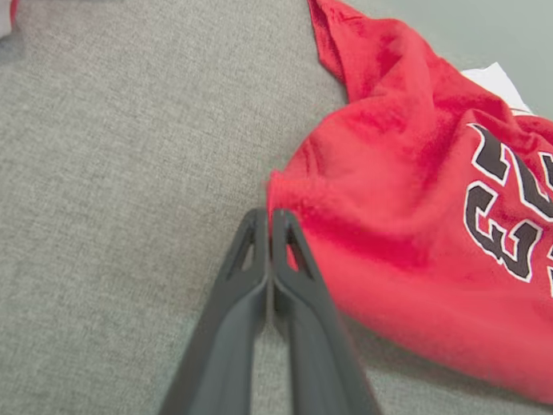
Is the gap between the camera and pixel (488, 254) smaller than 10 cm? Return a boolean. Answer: False
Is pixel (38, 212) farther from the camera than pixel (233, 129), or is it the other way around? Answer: Pixel (233, 129)
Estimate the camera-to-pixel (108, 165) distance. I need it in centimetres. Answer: 16.5 cm
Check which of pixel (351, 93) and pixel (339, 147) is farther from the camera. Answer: Pixel (351, 93)
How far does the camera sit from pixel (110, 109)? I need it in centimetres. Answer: 17.6 cm
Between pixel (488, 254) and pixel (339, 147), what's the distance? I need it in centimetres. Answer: 10.9 cm
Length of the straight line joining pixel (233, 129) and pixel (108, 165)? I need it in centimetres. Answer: 6.8 cm
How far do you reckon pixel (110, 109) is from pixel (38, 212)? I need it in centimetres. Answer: 5.9 cm
